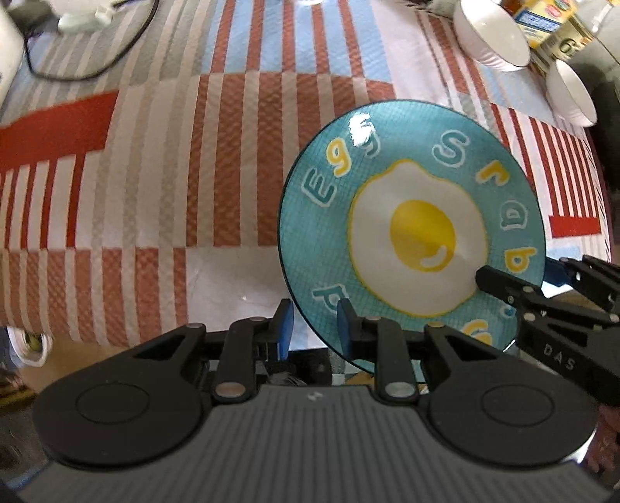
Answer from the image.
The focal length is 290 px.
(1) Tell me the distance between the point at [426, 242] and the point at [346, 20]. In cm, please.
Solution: Roughly 26.4 centimeters.
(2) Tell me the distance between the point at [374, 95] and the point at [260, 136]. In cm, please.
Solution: Roughly 11.6 centimeters.
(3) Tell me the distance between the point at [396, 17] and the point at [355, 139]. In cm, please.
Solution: Roughly 24.2 centimeters.
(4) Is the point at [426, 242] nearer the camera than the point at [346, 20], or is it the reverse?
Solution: The point at [426, 242] is in front.
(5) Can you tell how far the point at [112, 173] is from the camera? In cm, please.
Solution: Roughly 20.1 centimeters.
